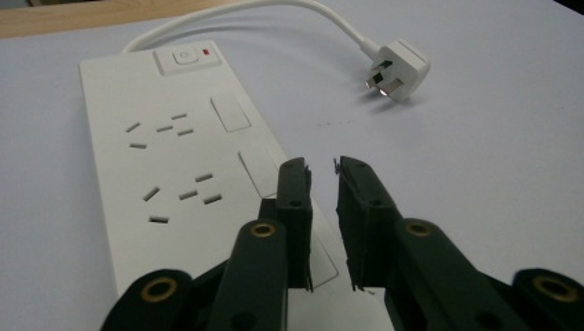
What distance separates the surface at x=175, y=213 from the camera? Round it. Roughly 13 centimetres from the viewpoint.
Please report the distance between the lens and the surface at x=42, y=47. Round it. About 22 centimetres.
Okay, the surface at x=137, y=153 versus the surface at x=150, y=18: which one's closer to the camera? Closer: the surface at x=137, y=153
